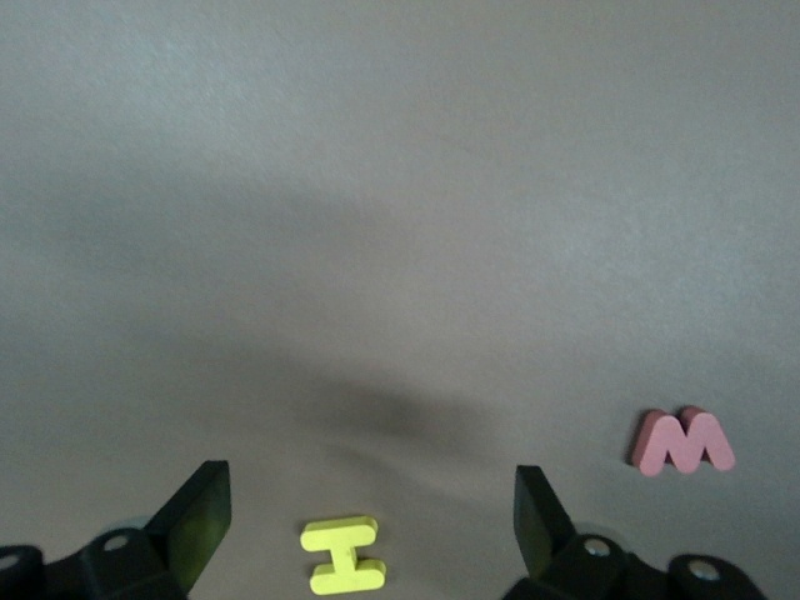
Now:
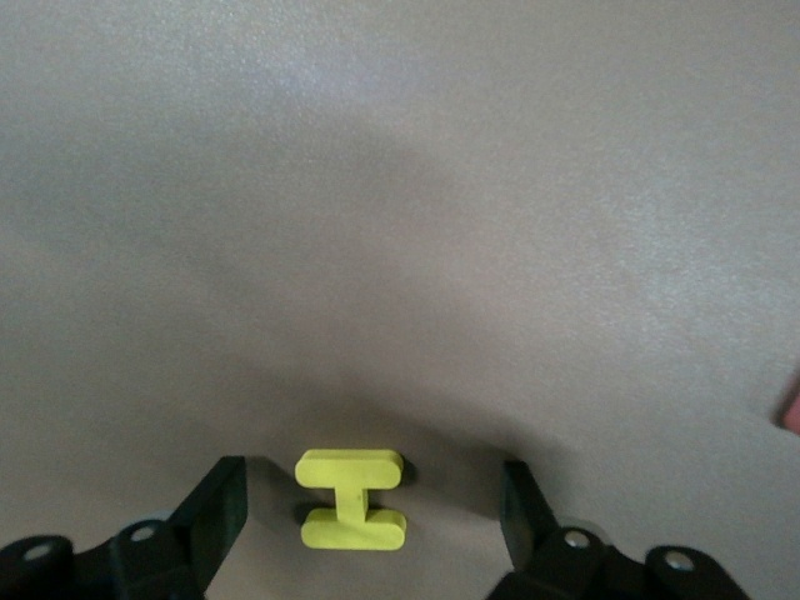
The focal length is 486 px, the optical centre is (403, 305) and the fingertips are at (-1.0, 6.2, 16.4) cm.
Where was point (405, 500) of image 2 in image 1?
[382, 550]
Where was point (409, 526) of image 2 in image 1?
[388, 570]
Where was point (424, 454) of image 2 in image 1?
[392, 518]
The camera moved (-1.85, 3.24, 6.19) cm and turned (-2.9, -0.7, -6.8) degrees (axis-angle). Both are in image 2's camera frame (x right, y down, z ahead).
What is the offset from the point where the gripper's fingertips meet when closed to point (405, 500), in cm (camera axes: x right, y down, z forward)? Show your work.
Same point in image 1: (382, 550)
Lens distortion: small
With the camera's turn undone = (382, 550) rotated by (2.9, 0.7, 6.8) degrees = (362, 516)
Parallax in x = 362 - 405 = -43 px
Pixels from centre = 362 - 403 = -41 px
Depth = (focal length * move right - pixels from centre * move ahead) / parallax = (486 * (-1.85) - (-41) * 6.19) / (-43) = (-899.1 - (-253.79)) / (-43) = -645.31 / (-43) = 15.0 cm
Right of the camera = (x - centre x) * depth / focal length = (405 - 403) * 15.0 / 486 = 0.1 cm
Down from the camera = (y - centre y) * depth / focal length = (500 - 305) * 15.0 / 486 = 6.0 cm
Offset = (right, down, depth) - fingertips = (0.1, 6.0, 15.0) - (-1.0, 6.2, 16.4) = (1.1, -0.2, -1.4) cm
Between the fingers? yes
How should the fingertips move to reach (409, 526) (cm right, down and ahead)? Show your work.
Same point in image 1: (388, 570)
Lens distortion: small
With the camera's turn undone = (388, 570) rotated by (2.9, 0.7, 6.8) degrees = (365, 536)
Parallax in x = 365 - 409 = -44 px
Pixels from centre = 365 - 403 = -38 px
Depth = (focal length * move right - pixels from centre * move ahead) / parallax = (486 * (-1.85) - (-38) * 6.19) / (-44) = (-899.1 - (-235.22)) / (-44) = -663.88 / (-44) = 15.1 cm
Right of the camera = (x - centre x) * depth / focal length = (409 - 403) * 15.1 / 486 = 0.2 cm
Down from the camera = (y - centre y) * depth / focal length = (526 - 305) * 15.1 / 486 = 6.9 cm
Offset = (right, down, depth) - fingertips = (0.2, 6.9, 15.1) - (-1.0, 6.2, 16.4) = (1.2, 0.7, -1.3) cm
Between the fingers? yes
